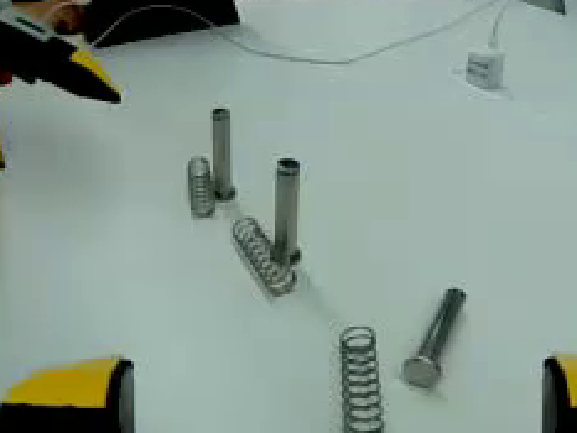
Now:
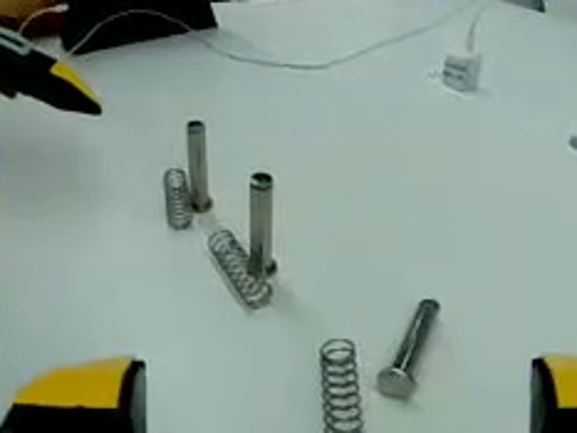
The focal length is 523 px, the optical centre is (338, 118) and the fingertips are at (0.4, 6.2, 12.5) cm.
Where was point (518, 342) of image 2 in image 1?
[540, 333]
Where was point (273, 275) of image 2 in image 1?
[297, 263]
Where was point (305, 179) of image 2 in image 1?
[329, 169]
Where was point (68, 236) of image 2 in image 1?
[87, 222]
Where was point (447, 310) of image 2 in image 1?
[471, 299]
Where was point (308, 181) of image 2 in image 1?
[331, 171]
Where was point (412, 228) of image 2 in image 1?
[435, 220]
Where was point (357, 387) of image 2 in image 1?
[378, 374]
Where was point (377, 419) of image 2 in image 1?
[398, 407]
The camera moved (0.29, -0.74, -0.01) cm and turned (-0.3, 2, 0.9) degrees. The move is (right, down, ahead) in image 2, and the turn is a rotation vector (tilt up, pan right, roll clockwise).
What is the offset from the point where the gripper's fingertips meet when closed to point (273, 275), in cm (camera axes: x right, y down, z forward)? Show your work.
Same point in image 1: (297, 263)
Lens distortion: too large to triangulate
Depth by eye ~ 27.1 cm
Right of the camera ~ -3.5 cm
Down from the camera ~ 8.5 cm
From the fingertips = (right, down, depth) - fingertips = (-3.5, 8.5, 27.1) - (0.4, 6.2, 12.5) = (-3.9, 2.3, 14.6) cm
Between the fingers? no
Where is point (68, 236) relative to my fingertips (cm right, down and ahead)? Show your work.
Same point in image 1: (87, 222)
Lens distortion: too large to triangulate
Depth by eye ~ 28.1 cm
Right of the camera ~ -16.4 cm
Down from the camera ~ 7.1 cm
From the fingertips = (right, down, depth) - fingertips = (-16.4, 7.1, 28.1) - (0.4, 6.2, 12.5) = (-16.8, 0.9, 15.6) cm
Between the fingers? no
